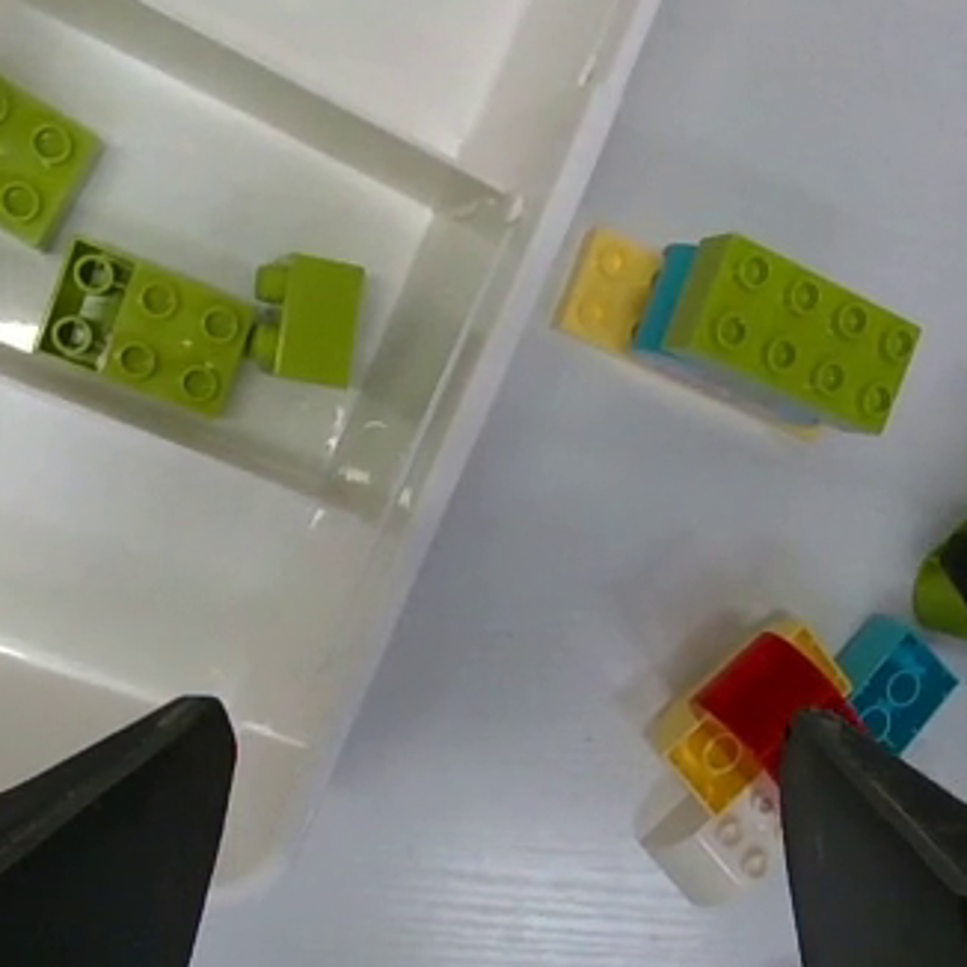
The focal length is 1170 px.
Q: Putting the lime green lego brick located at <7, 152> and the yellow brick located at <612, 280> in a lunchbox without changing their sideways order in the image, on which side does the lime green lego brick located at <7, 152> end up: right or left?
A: left
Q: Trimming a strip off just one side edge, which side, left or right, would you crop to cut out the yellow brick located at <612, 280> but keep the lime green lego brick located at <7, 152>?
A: right
